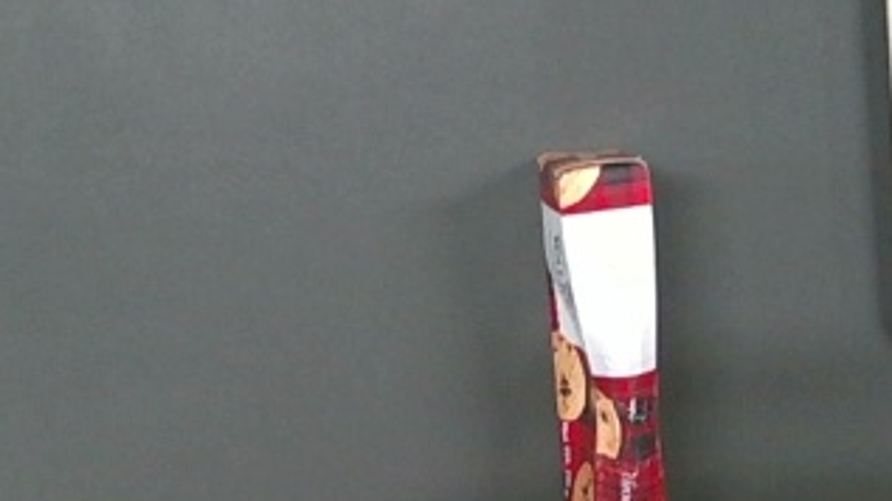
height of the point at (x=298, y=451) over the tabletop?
Approx. 0 mm
